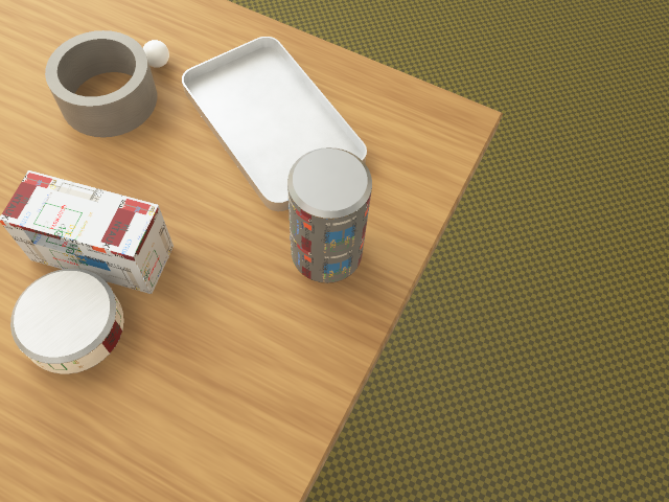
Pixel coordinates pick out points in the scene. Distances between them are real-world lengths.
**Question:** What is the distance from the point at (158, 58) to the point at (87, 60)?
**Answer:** 7.2 centimeters

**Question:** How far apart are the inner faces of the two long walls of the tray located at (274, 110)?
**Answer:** 11.3 centimeters

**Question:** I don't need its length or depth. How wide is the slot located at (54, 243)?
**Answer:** 2.4 centimeters

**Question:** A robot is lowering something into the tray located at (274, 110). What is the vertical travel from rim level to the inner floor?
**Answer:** 1.5 centimeters

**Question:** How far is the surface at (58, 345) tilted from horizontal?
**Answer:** 0 degrees

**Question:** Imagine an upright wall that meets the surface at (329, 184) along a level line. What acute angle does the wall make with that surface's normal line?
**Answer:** 0 degrees

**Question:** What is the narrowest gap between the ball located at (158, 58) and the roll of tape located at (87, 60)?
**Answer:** 0.5 centimeters

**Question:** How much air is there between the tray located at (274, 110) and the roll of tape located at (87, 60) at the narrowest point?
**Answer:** 2.9 centimeters

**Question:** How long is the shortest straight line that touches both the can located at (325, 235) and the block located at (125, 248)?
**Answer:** 10.9 centimeters

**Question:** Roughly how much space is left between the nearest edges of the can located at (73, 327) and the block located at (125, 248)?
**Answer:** 0.6 centimeters

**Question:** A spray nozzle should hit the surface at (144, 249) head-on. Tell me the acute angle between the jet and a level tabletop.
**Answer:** 0 degrees

